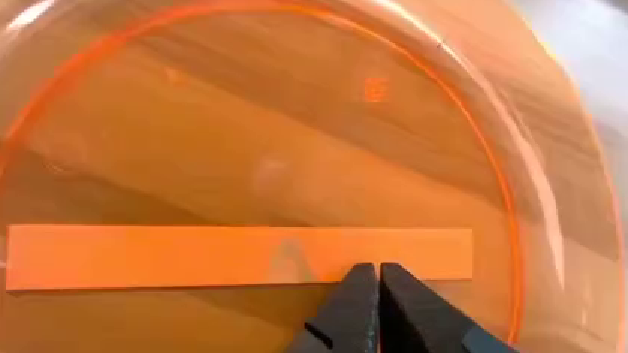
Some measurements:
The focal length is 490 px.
Let's figure out how wide the flat orange strip at (138, 258) is. Answer: 1.2 cm.
Work out how long the flat orange strip at (138, 258) is. Answer: 9.7 cm.
